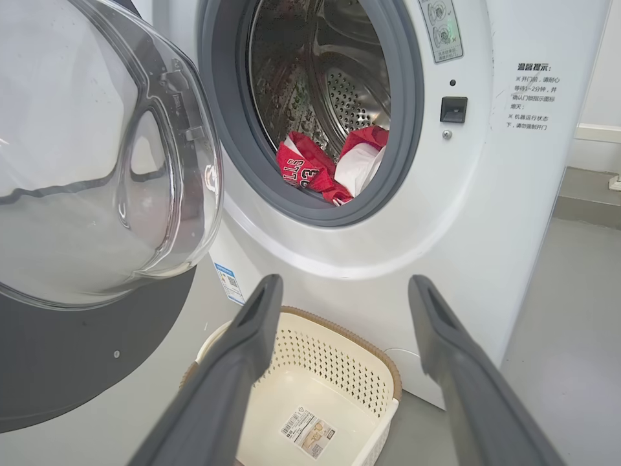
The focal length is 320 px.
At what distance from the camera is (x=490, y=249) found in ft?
0.999

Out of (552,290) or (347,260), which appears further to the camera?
(552,290)

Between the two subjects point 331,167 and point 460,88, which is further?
point 331,167

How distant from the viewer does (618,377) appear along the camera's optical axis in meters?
0.497

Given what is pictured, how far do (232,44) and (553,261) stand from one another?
883mm

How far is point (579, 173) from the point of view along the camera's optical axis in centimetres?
103.7

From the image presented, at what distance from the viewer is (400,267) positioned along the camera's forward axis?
389 millimetres

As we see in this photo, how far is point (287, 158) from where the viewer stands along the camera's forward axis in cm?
54.1

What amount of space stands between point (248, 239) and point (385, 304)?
0.279 m

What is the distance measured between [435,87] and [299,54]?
0.549 meters

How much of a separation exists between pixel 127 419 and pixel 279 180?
533 millimetres

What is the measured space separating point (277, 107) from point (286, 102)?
2.7 cm

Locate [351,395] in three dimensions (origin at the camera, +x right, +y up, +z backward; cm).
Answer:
(7.2, -28.9, -54.0)

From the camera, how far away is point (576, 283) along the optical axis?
27.81 inches

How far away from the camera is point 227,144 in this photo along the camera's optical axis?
523 millimetres

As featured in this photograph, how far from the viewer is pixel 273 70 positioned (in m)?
0.719

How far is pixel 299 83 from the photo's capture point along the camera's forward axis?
2.528 feet

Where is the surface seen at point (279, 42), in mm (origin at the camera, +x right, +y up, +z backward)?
(-64, 388, -681)

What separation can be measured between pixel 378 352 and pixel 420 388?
0.116 meters

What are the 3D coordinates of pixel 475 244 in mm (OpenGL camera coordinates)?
(168, -11, -314)

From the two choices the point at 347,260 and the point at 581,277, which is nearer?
the point at 347,260

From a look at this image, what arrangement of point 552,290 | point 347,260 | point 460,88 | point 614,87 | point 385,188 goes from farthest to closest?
point 614,87, point 552,290, point 347,260, point 385,188, point 460,88

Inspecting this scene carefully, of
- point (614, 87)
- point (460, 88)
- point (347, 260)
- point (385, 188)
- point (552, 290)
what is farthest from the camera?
point (614, 87)
